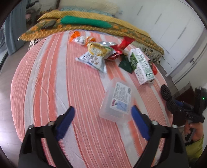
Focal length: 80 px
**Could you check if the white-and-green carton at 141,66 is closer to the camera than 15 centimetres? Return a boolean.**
false

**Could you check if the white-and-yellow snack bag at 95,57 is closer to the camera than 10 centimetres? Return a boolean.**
false

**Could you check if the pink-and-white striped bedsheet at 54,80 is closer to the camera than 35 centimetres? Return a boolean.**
true

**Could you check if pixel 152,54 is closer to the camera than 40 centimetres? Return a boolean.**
false

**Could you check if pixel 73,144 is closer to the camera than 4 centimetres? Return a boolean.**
false

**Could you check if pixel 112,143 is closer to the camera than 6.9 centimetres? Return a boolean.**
false

